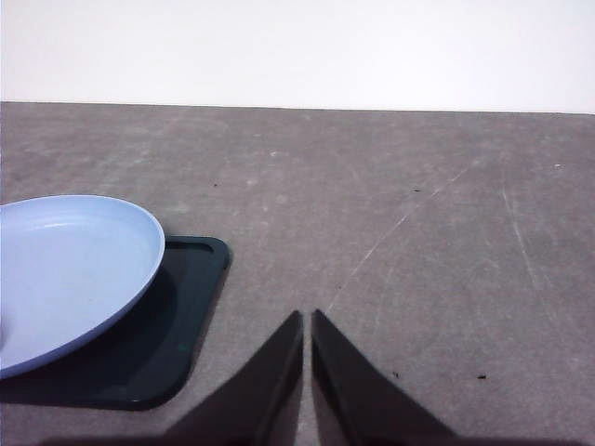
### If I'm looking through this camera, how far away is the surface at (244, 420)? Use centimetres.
Roughly 6.9 cm.

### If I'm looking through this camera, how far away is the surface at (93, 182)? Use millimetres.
Roughly 472 mm from the viewpoint.

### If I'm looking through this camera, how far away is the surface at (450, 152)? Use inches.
Close to 21.7 in.

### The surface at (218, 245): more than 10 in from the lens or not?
yes

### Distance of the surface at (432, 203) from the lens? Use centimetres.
Approximately 44.0 cm.

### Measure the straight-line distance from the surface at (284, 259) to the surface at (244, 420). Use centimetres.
It's about 28.8 cm.

